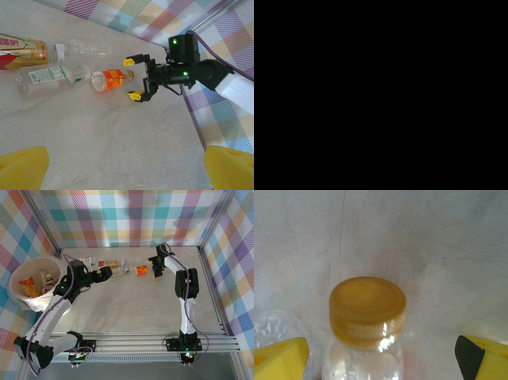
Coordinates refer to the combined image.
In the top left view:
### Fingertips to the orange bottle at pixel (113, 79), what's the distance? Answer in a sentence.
Distance from the claw tips to the orange bottle at pixel (113, 79) is estimated at 14.0 in.

